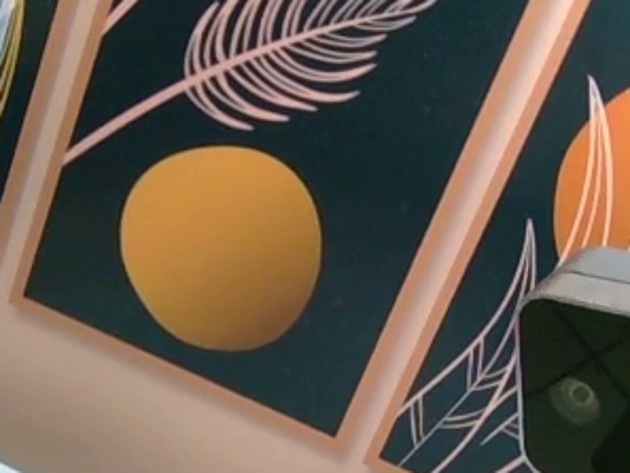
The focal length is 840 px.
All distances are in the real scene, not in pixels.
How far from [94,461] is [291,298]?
25.0 centimetres

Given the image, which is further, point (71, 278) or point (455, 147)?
point (71, 278)

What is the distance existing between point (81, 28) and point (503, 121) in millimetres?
353

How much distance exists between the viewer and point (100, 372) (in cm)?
76.9

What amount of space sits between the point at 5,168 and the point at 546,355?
682 mm

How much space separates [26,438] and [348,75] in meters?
0.446

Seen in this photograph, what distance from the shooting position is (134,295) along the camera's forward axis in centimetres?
75.3

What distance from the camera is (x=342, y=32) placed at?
685mm

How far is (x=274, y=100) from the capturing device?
704 millimetres

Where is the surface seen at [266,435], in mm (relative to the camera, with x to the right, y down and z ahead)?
(-43, 179, 745)

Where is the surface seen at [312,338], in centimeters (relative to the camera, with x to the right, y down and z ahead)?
(-0.1, 8.9, 72.6)

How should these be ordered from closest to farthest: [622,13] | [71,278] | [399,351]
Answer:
[622,13] < [399,351] < [71,278]

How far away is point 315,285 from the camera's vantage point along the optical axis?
719 millimetres

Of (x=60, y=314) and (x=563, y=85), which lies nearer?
(x=563, y=85)

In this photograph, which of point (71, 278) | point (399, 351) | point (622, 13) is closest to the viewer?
point (622, 13)

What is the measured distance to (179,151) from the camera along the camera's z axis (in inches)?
28.61

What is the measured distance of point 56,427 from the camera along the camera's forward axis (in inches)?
30.93

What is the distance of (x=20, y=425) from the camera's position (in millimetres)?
792

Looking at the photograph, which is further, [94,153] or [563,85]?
[94,153]

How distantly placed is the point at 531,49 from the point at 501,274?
17.8cm

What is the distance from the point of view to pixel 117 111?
28.84 inches

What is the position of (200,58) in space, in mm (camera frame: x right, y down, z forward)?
(-91, -142, 711)

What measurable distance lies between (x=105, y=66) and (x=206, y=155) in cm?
11.0
